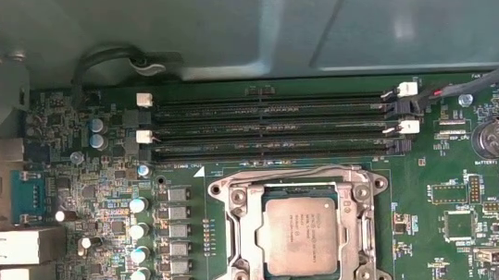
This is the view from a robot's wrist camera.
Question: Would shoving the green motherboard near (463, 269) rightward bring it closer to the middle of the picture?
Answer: No

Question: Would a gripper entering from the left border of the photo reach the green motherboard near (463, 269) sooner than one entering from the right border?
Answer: No

